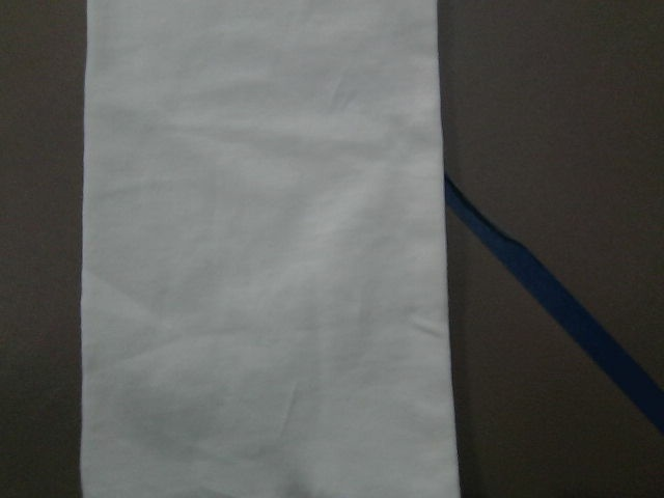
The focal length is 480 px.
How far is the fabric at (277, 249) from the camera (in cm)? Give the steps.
True size ≈ 12.4 cm
Edge pixels: (84, 249), (443, 249)
Apparent size = 443 − 84 = 359 px
Distance from the camera = focal length × true size ÷ apparent size = 480 × 12.4 ÷ 359 = 16.6 cm
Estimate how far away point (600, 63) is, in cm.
17.3
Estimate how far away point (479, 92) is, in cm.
17.3
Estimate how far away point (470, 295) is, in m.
0.161
